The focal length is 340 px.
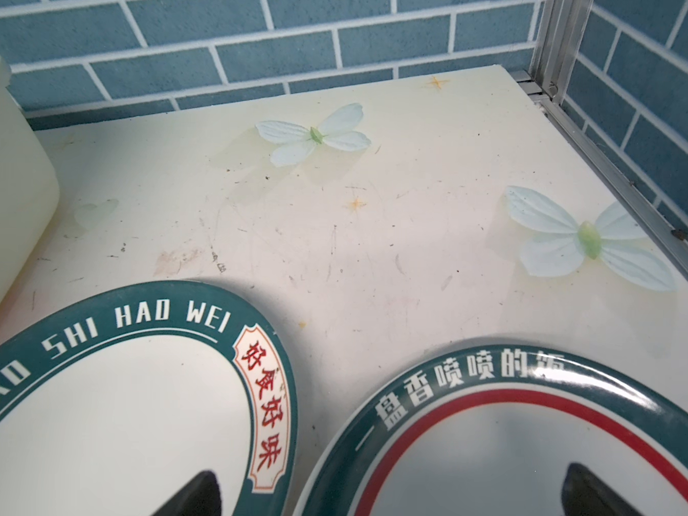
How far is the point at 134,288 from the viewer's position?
0.214 metres

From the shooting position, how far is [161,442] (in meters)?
0.170

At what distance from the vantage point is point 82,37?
1.249 feet

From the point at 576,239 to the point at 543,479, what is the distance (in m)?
0.144

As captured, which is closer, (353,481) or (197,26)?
(353,481)

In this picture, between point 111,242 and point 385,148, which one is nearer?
point 111,242

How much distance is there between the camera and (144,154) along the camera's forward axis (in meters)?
0.353

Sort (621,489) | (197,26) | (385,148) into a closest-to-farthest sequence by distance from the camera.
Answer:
1. (621,489)
2. (385,148)
3. (197,26)

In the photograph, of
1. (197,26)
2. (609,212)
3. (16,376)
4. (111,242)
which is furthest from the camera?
(197,26)

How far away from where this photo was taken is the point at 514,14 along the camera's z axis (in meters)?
0.375

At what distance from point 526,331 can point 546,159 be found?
0.524 feet

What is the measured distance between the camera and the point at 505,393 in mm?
149

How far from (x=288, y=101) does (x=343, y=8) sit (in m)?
0.100

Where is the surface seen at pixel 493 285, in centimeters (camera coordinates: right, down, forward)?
(9.1, 1.6, 19.8)

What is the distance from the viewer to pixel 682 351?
0.155m

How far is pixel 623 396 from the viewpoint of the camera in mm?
135

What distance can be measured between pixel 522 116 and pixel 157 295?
32.5cm

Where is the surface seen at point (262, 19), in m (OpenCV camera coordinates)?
(-0.077, -0.219, 0.372)

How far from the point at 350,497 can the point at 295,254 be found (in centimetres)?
14.4

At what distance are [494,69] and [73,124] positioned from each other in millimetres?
470

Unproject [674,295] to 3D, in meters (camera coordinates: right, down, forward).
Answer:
(0.188, 0.019, 0.174)

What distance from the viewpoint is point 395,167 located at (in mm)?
288
